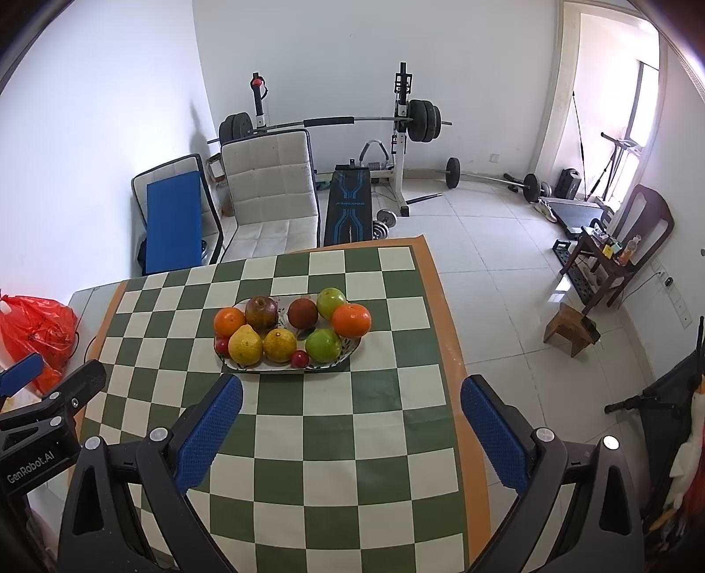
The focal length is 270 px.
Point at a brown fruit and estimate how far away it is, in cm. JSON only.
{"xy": [302, 313], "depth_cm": 46.6}
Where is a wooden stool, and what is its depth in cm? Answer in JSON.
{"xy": [569, 323], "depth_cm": 106.4}
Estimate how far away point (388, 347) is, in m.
0.477
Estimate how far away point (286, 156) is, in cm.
101.2
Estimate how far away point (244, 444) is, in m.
0.373
